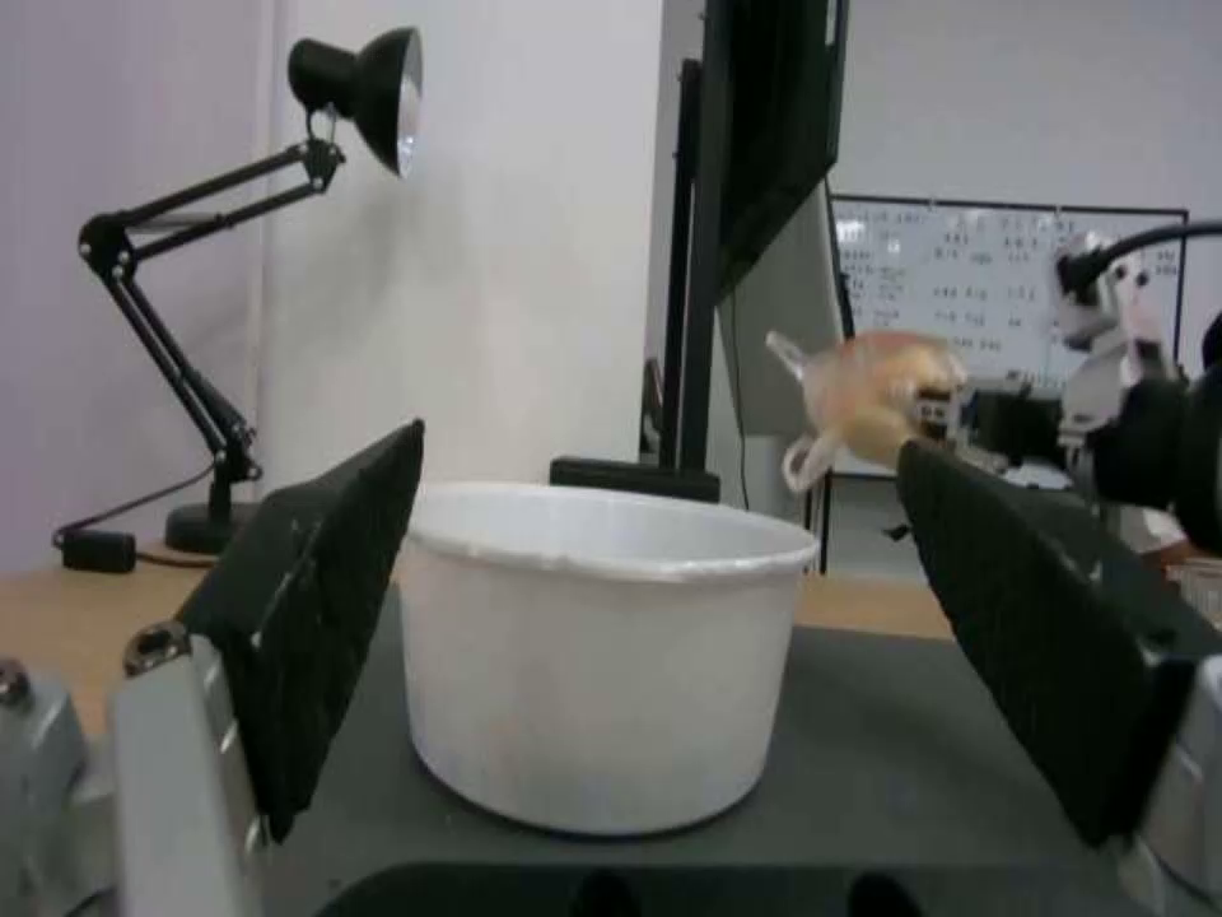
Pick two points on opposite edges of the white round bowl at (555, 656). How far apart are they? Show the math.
Physical size ≈ 17.7 cm
Endpoints: (404, 638), (779, 685)
Size in pixels = sqrt((779 - 404)^2 + (685 - 638)^2) = 378 px
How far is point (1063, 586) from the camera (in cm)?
8.7
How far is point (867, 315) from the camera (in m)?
2.807
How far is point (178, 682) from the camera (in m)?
0.070
